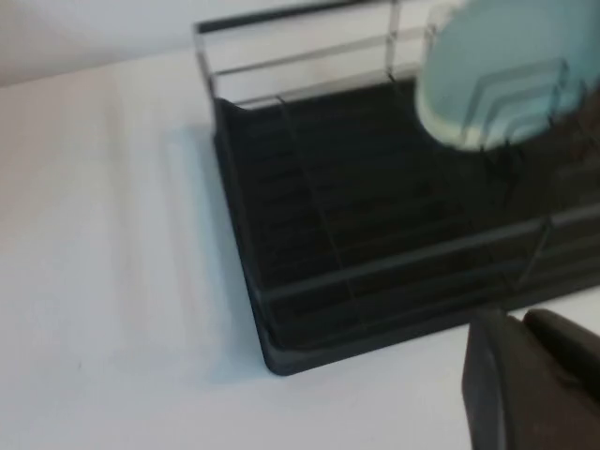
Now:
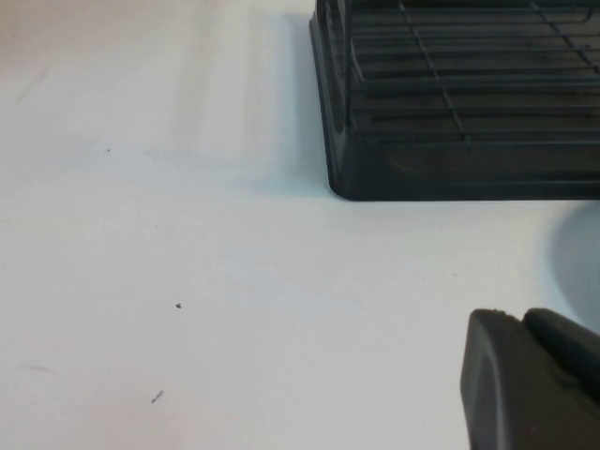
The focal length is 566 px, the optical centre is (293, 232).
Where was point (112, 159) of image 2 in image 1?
[88, 369]
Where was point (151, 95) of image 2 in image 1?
[94, 272]
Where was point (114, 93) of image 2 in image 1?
[60, 278]
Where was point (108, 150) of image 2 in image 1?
[80, 358]
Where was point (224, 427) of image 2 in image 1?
out of view
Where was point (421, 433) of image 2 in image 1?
out of view
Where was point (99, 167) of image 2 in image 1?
[80, 381]
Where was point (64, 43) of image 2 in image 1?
out of view
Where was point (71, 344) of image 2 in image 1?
out of view
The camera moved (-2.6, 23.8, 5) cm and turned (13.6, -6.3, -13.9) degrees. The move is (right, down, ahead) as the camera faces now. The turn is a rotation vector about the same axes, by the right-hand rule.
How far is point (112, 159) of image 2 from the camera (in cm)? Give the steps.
Same point in image 1: (88, 369)
Lens distortion: small
Without the rotation = (88, 369) rotated by (-13.6, 6.3, 13.9) degrees = (98, 463)
Parallax in y = 463 − 159 = 304 px
Pixels from centre = 463 − 232 = 231 px
Depth = (focal length × move down − pixels from centre × move ahead) / parallax = (566 × 23.8 − 231 × 5) / 304 = (13470.8 − 1155) / 304 = 12315.8 / 304 = 40.5 cm
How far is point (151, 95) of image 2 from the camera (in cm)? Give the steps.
Same point in image 1: (94, 272)
Lens distortion: small
Without the rotation = (94, 272) rotated by (-13.6, 6.3, 13.9) degrees = (136, 364)
Parallax in y = 364 − 95 = 269 px
Pixels from centre = 364 − 232 = 132 px
Depth = (focal length × move down − pixels from centre × move ahead) / parallax = (566 × 23.8 − 132 × 5) / 269 = (13470.8 − 660) / 269 = 12810.8 / 269 = 47.6 cm
